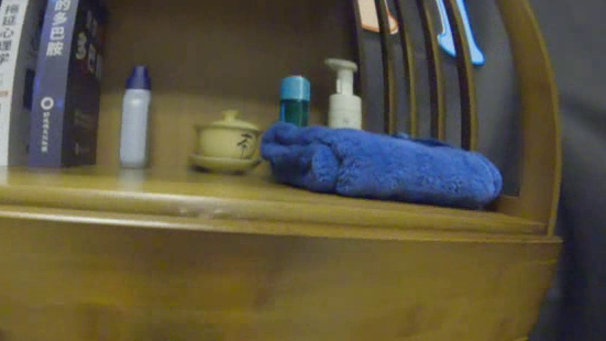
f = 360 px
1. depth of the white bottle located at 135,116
About 36.1 centimetres
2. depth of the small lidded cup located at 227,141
About 38.5 centimetres
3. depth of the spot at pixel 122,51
About 44.0 centimetres
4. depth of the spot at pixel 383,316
About 15.7 centimetres
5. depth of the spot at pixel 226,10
About 49.2 centimetres
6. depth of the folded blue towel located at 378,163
About 23.1 centimetres
